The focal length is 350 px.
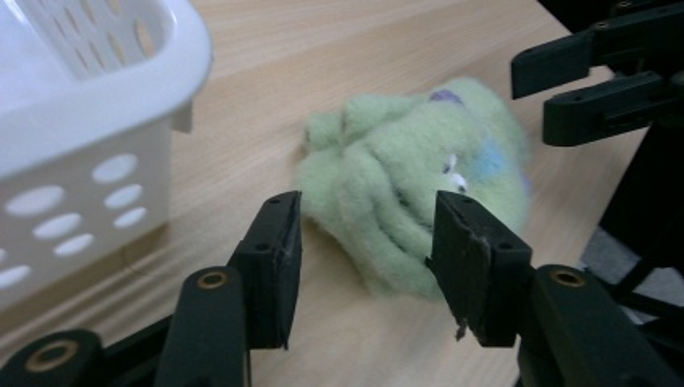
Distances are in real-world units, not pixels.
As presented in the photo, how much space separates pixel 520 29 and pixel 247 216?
315mm

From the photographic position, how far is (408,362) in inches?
5.45

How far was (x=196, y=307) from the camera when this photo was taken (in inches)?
2.28

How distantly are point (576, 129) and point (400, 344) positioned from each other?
11.7 centimetres

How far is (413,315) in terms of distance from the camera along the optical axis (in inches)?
5.85

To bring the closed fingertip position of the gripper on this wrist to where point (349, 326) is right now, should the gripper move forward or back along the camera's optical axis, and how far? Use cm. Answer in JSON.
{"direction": "forward", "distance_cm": 2.2}

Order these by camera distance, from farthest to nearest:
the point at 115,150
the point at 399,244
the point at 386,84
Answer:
the point at 386,84, the point at 399,244, the point at 115,150

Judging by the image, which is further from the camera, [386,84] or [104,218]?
[386,84]

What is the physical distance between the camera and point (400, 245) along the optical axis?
127 millimetres

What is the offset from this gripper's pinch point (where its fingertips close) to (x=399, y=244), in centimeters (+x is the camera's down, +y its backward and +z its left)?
(1.1, -1.3, -1.1)

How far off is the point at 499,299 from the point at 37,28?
19.0 cm

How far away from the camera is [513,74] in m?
0.180

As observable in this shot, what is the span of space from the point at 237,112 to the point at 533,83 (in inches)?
5.93

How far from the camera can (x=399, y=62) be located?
0.227 metres

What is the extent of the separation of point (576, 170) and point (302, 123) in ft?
0.660

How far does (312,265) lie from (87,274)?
0.076 meters

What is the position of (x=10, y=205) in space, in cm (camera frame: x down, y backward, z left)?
(0.2, -6.4, 6.1)

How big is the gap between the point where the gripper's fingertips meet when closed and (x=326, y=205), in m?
0.027

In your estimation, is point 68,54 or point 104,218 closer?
point 104,218

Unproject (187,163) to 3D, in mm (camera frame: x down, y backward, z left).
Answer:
(-12, -141, 62)

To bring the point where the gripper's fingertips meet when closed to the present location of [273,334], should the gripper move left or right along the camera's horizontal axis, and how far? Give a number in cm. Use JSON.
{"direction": "left", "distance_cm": 2.4}

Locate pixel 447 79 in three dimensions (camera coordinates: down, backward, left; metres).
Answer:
(-0.078, -0.239, -0.072)

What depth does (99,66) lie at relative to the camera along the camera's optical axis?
0.109 m

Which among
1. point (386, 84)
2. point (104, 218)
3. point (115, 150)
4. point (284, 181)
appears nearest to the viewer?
point (115, 150)

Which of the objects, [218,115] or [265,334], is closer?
[265,334]

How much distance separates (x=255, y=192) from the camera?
147 millimetres

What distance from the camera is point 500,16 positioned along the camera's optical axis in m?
0.319
